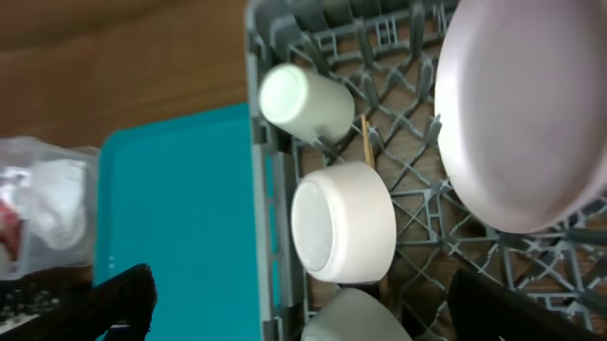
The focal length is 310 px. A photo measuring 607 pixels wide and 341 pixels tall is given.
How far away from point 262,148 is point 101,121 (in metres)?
0.383

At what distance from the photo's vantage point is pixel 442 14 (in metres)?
0.332

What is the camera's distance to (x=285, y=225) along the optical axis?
1.056ft

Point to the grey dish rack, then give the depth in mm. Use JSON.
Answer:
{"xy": [261, 152], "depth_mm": 299}

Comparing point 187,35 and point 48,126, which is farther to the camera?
point 48,126

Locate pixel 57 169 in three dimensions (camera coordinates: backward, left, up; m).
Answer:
(-0.484, 0.387, 0.000)

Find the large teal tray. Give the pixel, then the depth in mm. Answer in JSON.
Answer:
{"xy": [181, 208], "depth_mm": 436}

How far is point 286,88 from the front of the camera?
286 mm

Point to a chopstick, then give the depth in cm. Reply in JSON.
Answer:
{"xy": [367, 142], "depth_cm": 33.2}

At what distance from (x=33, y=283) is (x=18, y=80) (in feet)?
1.335

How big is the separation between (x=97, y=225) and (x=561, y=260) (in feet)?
1.909

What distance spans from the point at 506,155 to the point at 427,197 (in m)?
0.094

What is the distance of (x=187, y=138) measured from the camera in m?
0.451

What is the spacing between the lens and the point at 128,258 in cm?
45.4

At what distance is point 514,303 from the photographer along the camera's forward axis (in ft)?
0.223

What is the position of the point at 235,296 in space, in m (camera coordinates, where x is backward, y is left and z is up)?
(-0.388, 0.082, -0.162)

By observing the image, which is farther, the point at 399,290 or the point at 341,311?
the point at 399,290

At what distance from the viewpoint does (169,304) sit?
41.9 centimetres

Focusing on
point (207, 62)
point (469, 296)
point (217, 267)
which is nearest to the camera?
point (469, 296)

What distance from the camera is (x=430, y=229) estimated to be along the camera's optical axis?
312 millimetres

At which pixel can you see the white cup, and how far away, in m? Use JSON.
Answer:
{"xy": [303, 98], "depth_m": 0.280}
